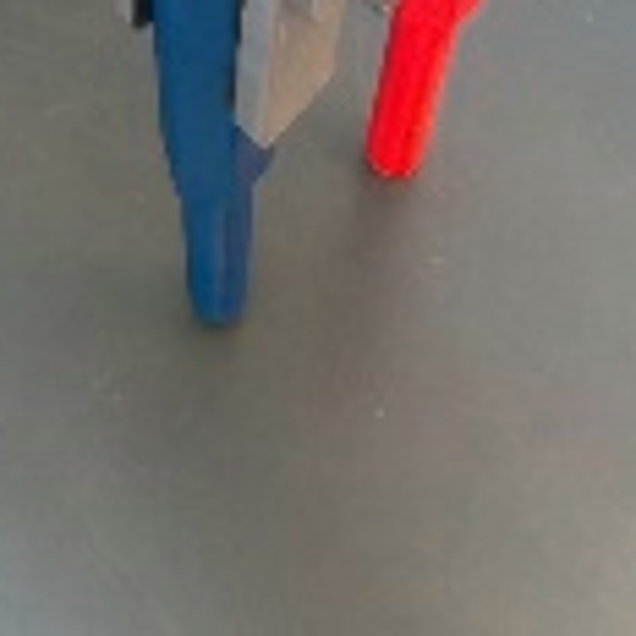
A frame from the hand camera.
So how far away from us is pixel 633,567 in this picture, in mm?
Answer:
202 mm from the camera.
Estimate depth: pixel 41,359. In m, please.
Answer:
Roughly 0.200 m from the viewpoint.
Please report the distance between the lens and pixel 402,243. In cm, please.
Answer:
Maybe 22.8 cm.
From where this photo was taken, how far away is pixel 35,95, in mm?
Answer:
231 mm.
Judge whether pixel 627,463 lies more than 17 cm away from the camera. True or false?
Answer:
true
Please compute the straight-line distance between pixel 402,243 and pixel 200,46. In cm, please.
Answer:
Estimated: 9.9 cm.
